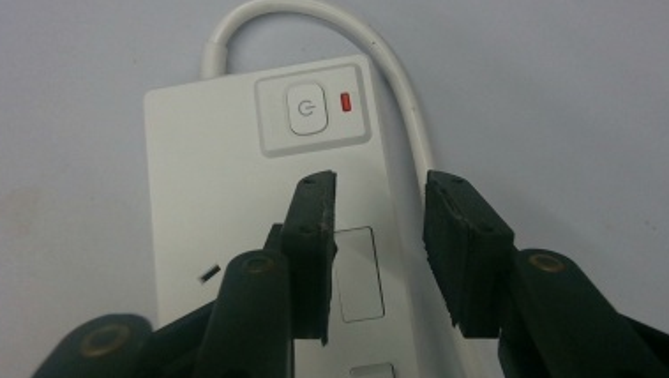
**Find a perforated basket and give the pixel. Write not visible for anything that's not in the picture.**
not visible

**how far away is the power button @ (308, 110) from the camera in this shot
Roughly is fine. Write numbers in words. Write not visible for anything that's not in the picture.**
Thirteen centimetres

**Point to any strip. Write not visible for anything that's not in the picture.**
(239, 145)

